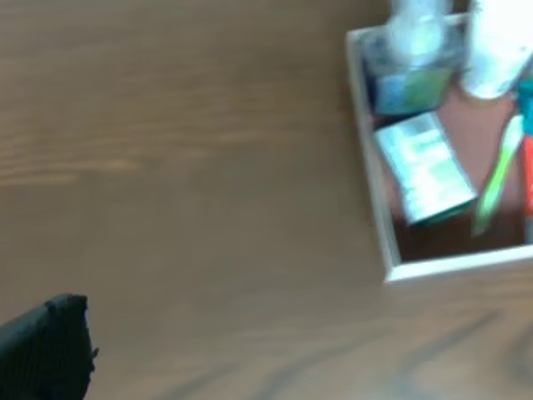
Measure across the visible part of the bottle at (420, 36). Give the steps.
True span ≈ 7.4 cm
Edge pixels: (365, 36), (459, 36)
Span in pixels = 459 − 365 = 94 px
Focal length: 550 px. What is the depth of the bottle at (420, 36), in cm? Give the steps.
Distance from the camera = focal length × true span ÷ span in pixels = 550 × 7.4 ÷ 94 = 43.3 cm
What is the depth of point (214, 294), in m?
0.459
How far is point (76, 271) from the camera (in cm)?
46.9
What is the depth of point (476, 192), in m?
0.483
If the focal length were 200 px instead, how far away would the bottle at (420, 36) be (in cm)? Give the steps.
Distance from the camera = focal length × true span ÷ span in pixels = 200 × 7.4 ÷ 94 = 15.7 cm
